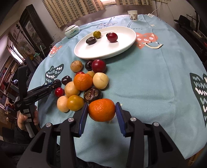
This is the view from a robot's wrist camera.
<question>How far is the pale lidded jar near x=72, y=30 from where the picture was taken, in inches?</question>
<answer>19.5 inches</answer>
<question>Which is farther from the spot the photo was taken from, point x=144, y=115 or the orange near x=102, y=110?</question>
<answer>Point x=144, y=115</answer>
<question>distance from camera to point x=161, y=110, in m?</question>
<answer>0.120 metres</answer>
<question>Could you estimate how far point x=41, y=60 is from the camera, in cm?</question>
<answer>158.4 centimetres</answer>
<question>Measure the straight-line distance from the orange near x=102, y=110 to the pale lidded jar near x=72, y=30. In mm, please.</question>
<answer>654 millimetres</answer>
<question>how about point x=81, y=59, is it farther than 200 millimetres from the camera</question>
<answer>Yes</answer>
